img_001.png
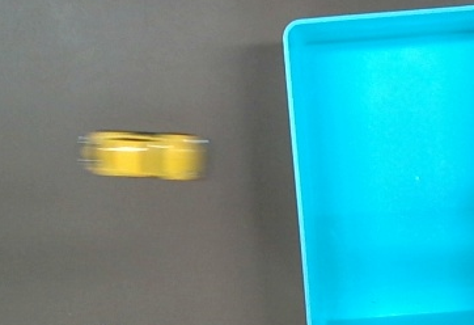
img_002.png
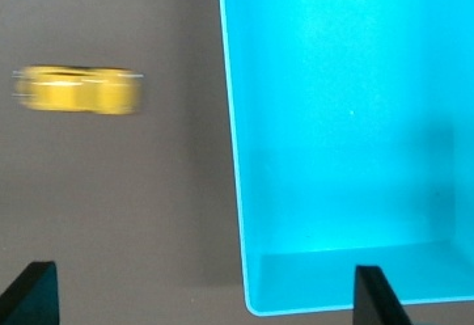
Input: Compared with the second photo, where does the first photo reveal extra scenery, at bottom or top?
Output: top
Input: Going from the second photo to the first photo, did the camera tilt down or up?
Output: up
